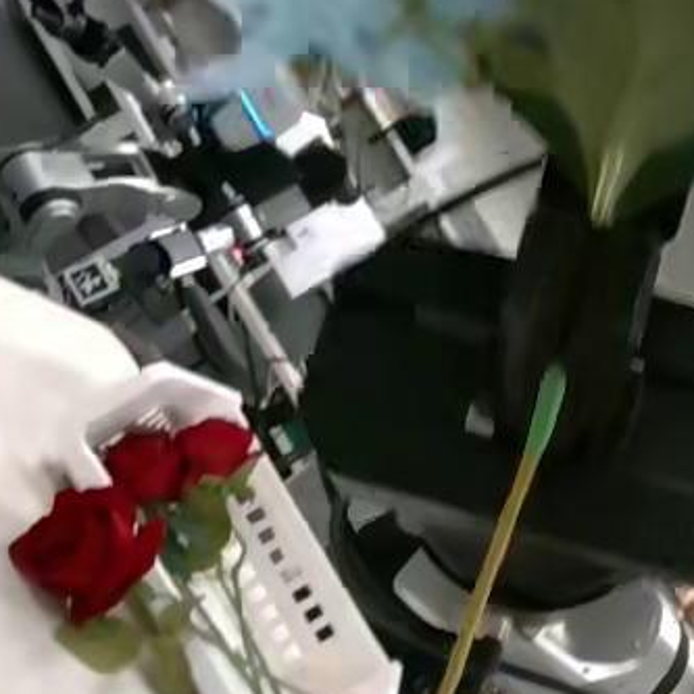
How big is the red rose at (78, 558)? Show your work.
Physical size ≈ 7.7 cm
Edge pixels: (48, 591), (132, 501)
Size in pixels = sqrt((132 - 48)^2 + (591 - 501)^2) = 123 px
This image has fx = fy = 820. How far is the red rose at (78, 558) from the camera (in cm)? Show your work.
Distance from the camera = focal length * physical size / size in pixels = 820 * 7.7 / 123 = 51.3 cm
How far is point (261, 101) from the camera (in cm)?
206.9
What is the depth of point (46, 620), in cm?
52.6
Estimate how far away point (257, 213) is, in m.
2.14
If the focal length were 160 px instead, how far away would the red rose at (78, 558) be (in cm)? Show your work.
Distance from the camera = focal length * physical size / size in pixels = 160 * 7.7 / 123 = 10.0 cm
